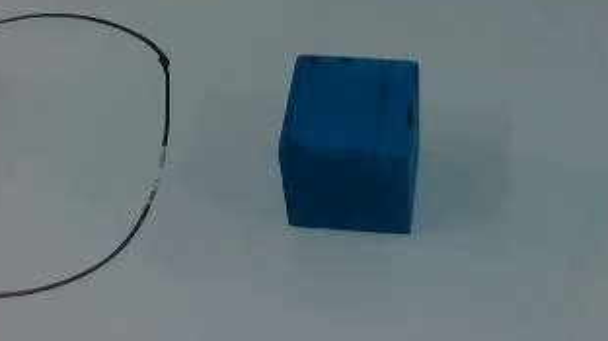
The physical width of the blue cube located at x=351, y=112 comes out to 50 mm.
